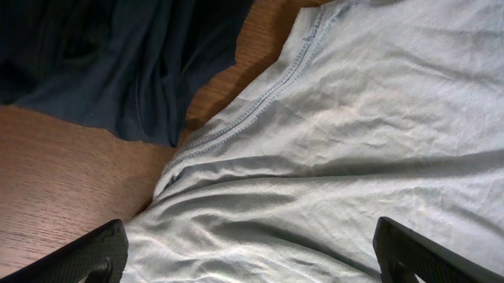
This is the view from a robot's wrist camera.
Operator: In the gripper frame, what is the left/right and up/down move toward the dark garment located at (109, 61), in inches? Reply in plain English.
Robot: In the tool frame, pointing the fingers straight at the dark garment located at (109, 61) calls for a shift of 3.1 in to the left and 2.0 in up.
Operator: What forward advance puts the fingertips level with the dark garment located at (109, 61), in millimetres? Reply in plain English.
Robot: To be level with the dark garment located at (109, 61), the gripper must still advance 75 mm.
